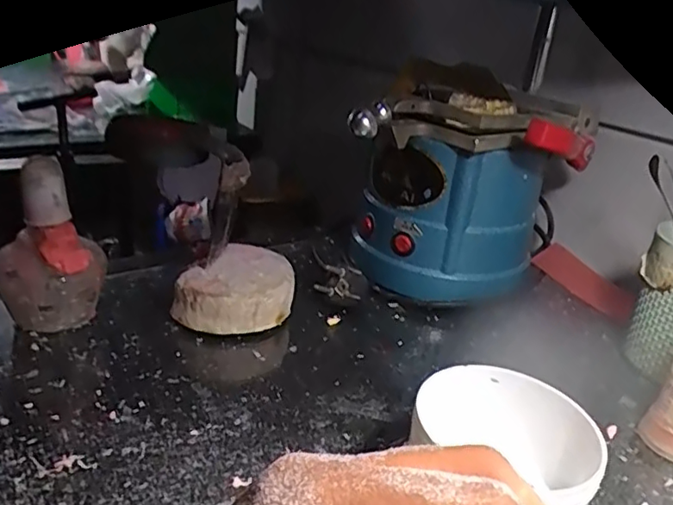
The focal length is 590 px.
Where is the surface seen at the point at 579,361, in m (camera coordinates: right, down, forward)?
(0.199, 0.089, 0.481)

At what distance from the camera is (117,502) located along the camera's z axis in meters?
0.29

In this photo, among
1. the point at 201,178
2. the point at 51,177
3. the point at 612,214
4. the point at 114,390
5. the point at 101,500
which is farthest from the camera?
the point at 201,178

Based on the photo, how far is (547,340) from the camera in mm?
499

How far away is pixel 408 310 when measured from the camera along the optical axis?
1.662 ft

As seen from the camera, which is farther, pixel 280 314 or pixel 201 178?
pixel 201 178

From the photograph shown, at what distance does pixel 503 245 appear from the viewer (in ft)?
1.74

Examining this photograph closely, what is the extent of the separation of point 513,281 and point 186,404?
0.32m

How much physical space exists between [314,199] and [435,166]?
2.051 ft

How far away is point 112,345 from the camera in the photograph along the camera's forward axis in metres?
0.41

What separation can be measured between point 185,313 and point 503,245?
28.3 centimetres

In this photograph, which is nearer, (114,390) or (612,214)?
(114,390)

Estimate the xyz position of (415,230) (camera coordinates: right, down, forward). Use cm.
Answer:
(6.8, -1.9, 50.2)

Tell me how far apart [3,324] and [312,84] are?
28.61 inches

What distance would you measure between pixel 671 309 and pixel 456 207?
0.570 feet

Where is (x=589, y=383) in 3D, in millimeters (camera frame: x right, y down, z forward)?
(200, 103, 462)

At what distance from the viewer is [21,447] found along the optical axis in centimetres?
32.1

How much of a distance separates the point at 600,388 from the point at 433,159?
8.73 inches

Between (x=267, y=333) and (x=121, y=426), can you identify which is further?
(x=267, y=333)

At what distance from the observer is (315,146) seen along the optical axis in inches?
42.60

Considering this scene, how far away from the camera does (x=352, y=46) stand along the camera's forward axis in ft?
3.45

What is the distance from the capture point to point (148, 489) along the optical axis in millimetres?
306

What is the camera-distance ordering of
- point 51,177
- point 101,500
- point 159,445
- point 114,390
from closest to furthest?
point 101,500, point 159,445, point 114,390, point 51,177
